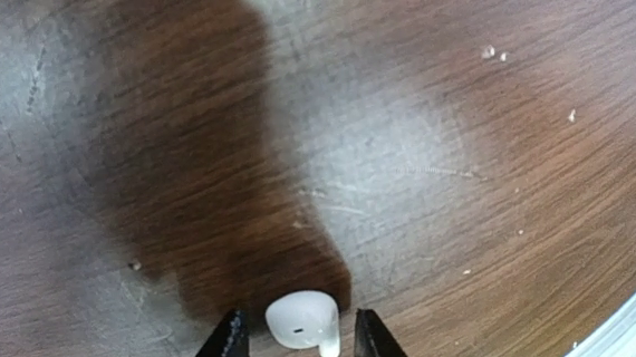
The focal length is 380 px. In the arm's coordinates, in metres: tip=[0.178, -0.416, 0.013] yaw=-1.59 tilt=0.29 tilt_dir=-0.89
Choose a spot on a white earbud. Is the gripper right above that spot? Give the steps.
White earbud: at (301, 320)
Spot straight below the gripper: (301, 326)
Error right in the image ≈ 0.000 m
Error up in the image ≈ 0.005 m
Image right, in the arm's axes = (cos(yaw), sin(yaw)) = (cos(-1.59), sin(-1.59)) = (-0.019, -1.000)
Image up, in the arm's axes = (-sin(yaw), cos(yaw)) = (1.000, -0.019)
Move = error right × image right + error up × image up = 0.000 × (-0.019, -1.000) + 0.005 × (1.000, -0.019) = (0.005, 0.000) m
New position = tip + move = (0.178, -0.416) + (0.005, 0.000) = (0.183, -0.416) m
Distance to move = √(0.005² + 0.000²) = 0.005 m
Lined up (within 0.02 m)? 0.005 < 0.02, so yes
